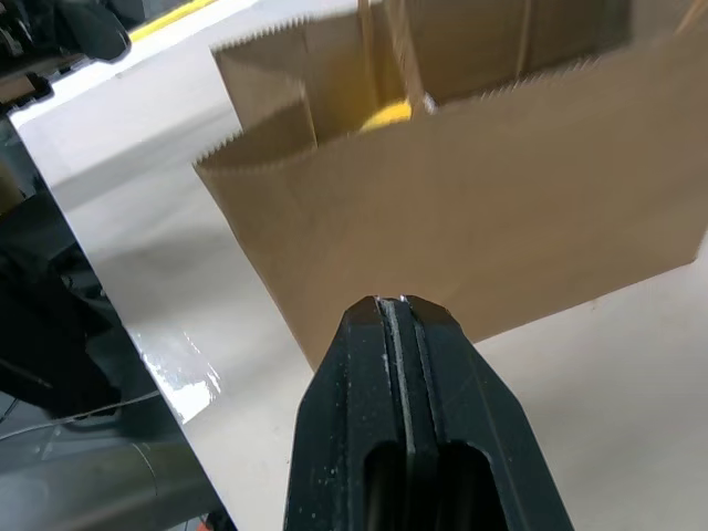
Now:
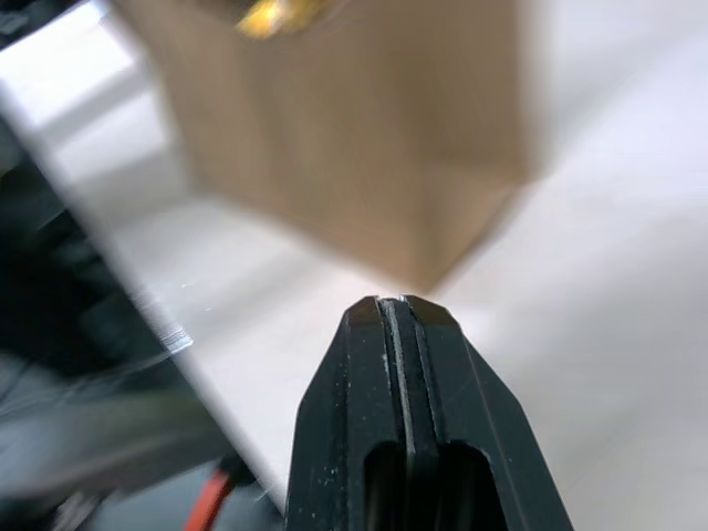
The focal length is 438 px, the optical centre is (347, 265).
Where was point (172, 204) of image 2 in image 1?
[179, 265]
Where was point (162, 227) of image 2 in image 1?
[167, 288]
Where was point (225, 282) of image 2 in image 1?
[226, 351]
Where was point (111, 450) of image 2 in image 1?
[100, 504]
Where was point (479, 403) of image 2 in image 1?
on the gripper
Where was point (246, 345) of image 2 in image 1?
[243, 420]
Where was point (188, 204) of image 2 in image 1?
[195, 266]
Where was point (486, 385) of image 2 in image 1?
on the gripper
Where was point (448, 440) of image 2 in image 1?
on the gripper
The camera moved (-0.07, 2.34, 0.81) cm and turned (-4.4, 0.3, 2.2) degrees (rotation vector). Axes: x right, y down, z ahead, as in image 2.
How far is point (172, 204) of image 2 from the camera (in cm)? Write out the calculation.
In image 1: (179, 265)
Lens distortion: small
With the camera's turn undone = (179, 265) rotated by (4.4, -0.3, -2.2) degrees = (175, 238)
Disparity in y = 238 - 204 = 34 px
Pixels from centre = 238 - 265 = -27 px
Depth = (focal length * move down - pixels from centre * move ahead) / disparity = (438 * 2.34 - (-27) * 0.81) / 34 = (1024.92 - (-21.87)) / 34 = 1046.79 / 34 = 30.8 cm
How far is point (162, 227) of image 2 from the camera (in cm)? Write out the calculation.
In image 1: (167, 288)
Lens distortion: small
With the camera's turn undone = (167, 288) rotated by (4.4, -0.3, -2.2) degrees = (165, 261)
Disparity in y = 261 - 227 = 34 px
Pixels from centre = 261 - 265 = -4 px
Depth = (focal length * move down - pixels from centre * move ahead) / disparity = (438 * 2.34 - (-4) * 0.81) / 34 = (1024.92 - (-3.24)) / 34 = 1028.16 / 34 = 30.2 cm
